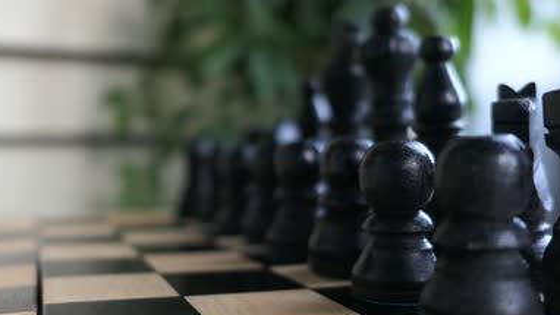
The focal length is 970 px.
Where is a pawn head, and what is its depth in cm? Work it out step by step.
Location: (484, 178)
Endpoints: (436, 180), (529, 173)
Size in pixels = sqrt((529 - 436)^2 + (180 - 173)^2) = 93 px
Physical size ≈ 1.7 cm
Distance = focal length * physical size / size in pixels = 970 * 1.7 / 93 = 17.7 cm
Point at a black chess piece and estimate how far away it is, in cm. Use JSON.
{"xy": [481, 246], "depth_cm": 17.6}
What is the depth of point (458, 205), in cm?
17.9
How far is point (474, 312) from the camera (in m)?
0.175
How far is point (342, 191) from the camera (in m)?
0.248
